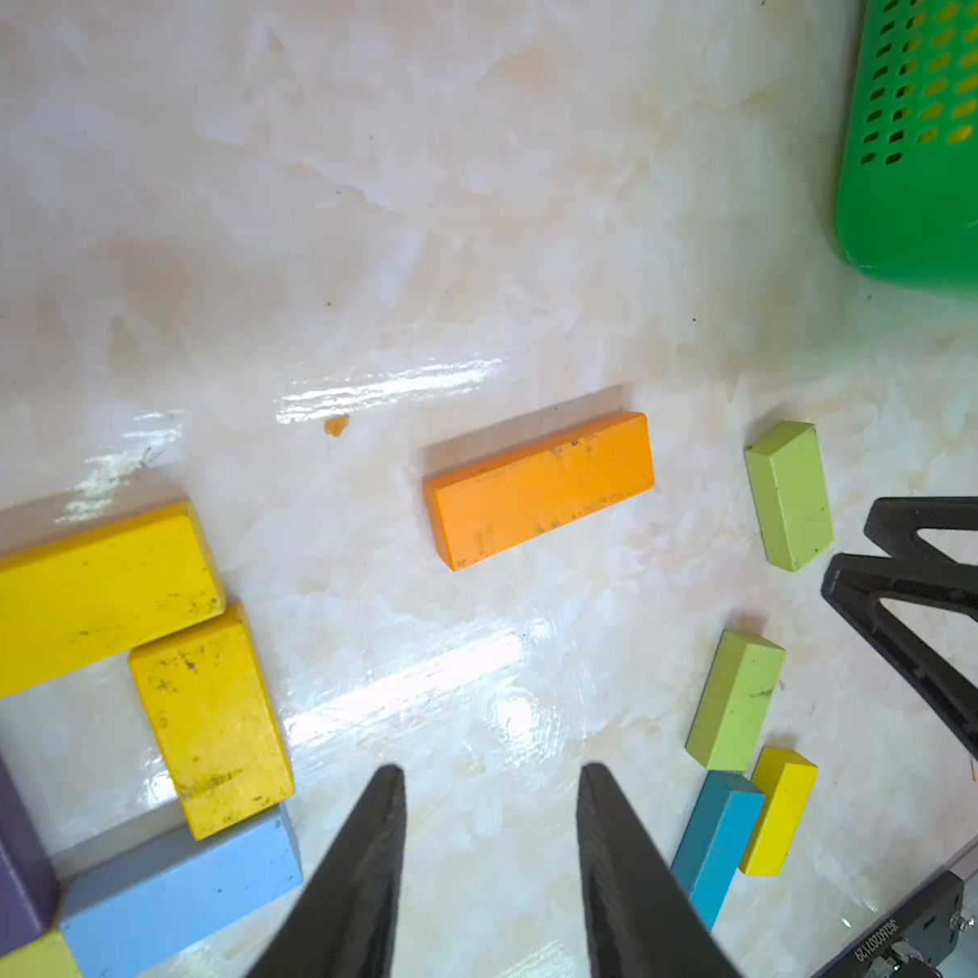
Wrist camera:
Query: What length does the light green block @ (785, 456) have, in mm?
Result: Looks like 64 mm.
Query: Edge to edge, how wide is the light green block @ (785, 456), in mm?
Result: Approximately 34 mm.
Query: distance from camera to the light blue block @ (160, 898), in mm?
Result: Roughly 160 mm.
